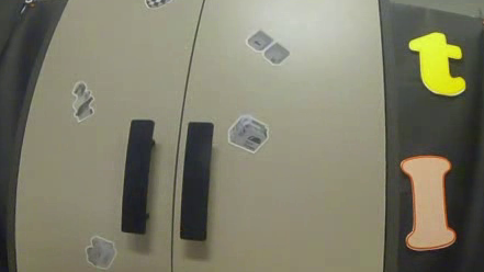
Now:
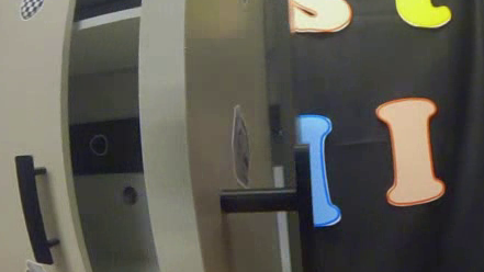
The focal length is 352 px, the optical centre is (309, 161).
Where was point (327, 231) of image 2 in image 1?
hidden
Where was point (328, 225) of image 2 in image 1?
hidden
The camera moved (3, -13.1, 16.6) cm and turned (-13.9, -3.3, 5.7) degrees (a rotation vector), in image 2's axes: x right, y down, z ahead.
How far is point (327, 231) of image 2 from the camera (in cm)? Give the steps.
Match in image 1: hidden, so can't triangulate
Depth ≈ 44.5 cm
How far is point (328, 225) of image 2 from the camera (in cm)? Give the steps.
Match in image 1: hidden, so can't triangulate
Depth ≈ 44.2 cm
